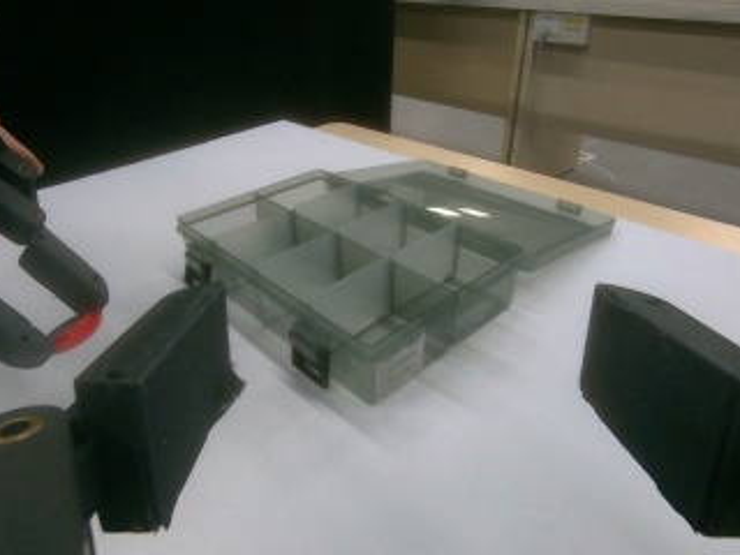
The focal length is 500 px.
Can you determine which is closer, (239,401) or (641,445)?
(641,445)

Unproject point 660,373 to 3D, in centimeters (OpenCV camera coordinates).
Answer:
(4.6, 1.5, 8.0)

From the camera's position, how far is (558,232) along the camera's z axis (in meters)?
0.400

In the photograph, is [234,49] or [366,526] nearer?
[366,526]

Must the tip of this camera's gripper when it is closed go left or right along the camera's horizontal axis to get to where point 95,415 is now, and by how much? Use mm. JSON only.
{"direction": "left", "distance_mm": 42}

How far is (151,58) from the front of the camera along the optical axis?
89.2 centimetres

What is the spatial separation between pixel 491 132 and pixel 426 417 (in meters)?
2.246

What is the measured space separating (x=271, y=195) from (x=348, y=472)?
9.31 inches

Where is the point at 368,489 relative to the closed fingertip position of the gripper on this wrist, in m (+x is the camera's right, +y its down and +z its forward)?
(-0.007, 0.085, 0.104)

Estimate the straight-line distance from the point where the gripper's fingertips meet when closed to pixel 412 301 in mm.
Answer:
183

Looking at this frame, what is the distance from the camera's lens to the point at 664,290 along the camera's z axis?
0.341m

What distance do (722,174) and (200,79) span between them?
2.258m

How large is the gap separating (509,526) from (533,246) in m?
0.227

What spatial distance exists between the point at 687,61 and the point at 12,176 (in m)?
1.662

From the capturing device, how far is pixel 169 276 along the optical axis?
1.160 ft

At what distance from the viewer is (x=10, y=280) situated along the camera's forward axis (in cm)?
34.8

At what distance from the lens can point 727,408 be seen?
6.8 centimetres

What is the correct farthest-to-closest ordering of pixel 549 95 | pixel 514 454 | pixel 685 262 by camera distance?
pixel 549 95 > pixel 685 262 > pixel 514 454

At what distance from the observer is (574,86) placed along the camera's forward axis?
1621mm

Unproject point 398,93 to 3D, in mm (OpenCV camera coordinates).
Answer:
(119, -761, 2084)

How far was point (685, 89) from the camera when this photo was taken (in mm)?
1428

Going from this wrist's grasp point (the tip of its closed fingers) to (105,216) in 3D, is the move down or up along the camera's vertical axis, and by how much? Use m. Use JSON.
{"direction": "up", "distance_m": 0.060}

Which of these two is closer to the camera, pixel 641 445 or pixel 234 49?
pixel 641 445

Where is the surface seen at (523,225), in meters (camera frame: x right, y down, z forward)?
(0.125, -0.042, 0.411)

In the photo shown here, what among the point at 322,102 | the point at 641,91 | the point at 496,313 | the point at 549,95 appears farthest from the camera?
the point at 549,95

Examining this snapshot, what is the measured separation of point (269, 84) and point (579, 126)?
106.9 cm

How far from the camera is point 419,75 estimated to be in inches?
77.83
